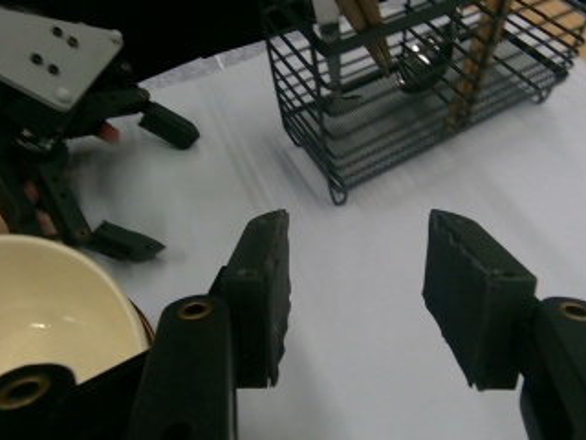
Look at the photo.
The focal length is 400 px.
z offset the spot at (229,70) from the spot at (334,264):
11.5 centimeters
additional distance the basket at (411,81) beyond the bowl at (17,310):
8.7 centimeters
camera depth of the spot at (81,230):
23.2 centimeters
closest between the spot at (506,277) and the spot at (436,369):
The spot at (506,277)
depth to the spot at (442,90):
29.2 centimeters
